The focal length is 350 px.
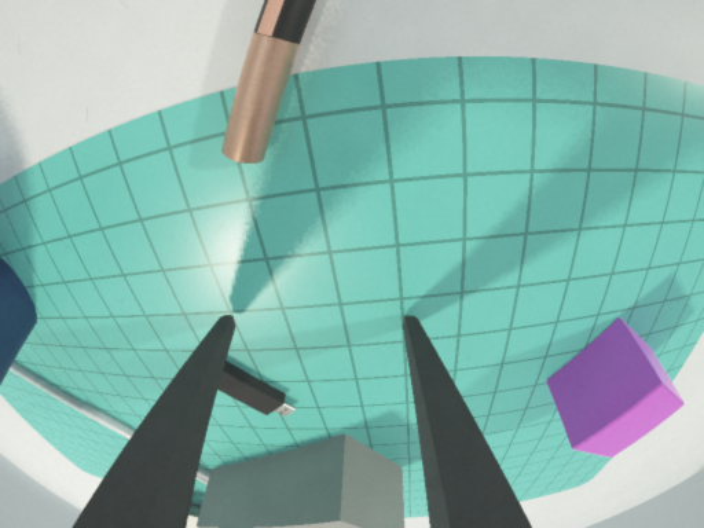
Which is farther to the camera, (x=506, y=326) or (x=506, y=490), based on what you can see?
(x=506, y=326)

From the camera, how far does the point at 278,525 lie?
128 mm

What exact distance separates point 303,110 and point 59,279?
121 mm

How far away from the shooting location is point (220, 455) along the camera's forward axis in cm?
17.7

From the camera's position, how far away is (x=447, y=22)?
2.47 inches

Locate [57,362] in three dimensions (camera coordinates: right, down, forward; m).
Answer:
(-0.167, 0.056, 0.142)

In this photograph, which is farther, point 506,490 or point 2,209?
point 2,209

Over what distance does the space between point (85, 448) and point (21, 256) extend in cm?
22.7

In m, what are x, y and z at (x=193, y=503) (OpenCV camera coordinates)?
(-0.154, 0.233, 0.259)

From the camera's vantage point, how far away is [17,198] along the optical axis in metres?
0.088

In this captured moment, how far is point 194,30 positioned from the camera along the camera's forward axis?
64mm

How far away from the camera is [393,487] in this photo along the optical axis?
155mm

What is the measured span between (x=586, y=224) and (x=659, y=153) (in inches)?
1.36

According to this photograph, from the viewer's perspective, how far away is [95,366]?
0.138m

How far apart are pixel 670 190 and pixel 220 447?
9.36 inches

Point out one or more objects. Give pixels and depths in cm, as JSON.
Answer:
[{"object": "battery", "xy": [264, 77], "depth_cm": 6.2}, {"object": "plug", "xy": [253, 391], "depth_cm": 12.6}, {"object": "block", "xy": [612, 392], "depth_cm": 9.5}]

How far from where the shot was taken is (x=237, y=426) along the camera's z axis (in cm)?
15.4
